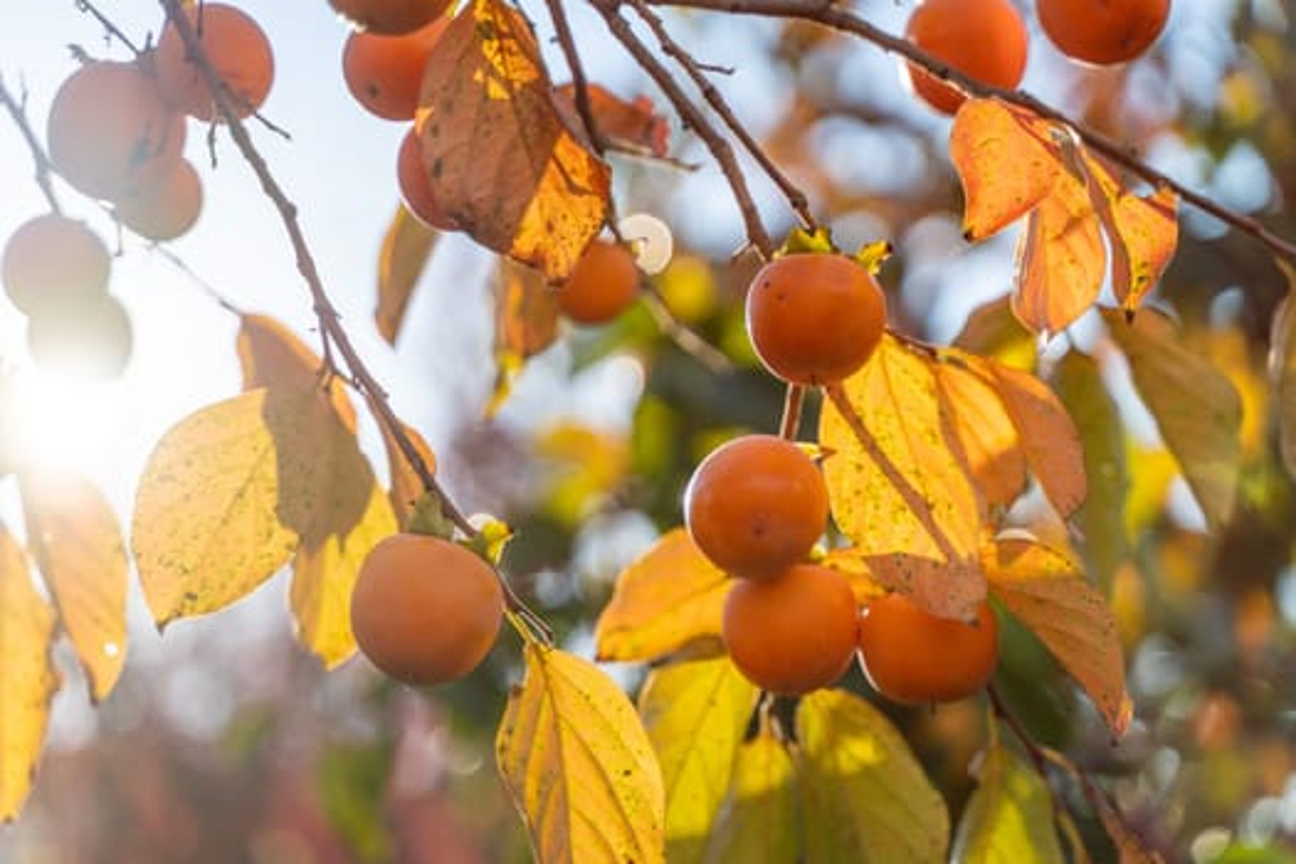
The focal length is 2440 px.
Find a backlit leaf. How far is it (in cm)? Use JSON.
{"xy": [904, 482], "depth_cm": 85.7}
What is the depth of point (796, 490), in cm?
82.8
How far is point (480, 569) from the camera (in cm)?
81.9
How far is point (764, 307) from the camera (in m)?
0.82
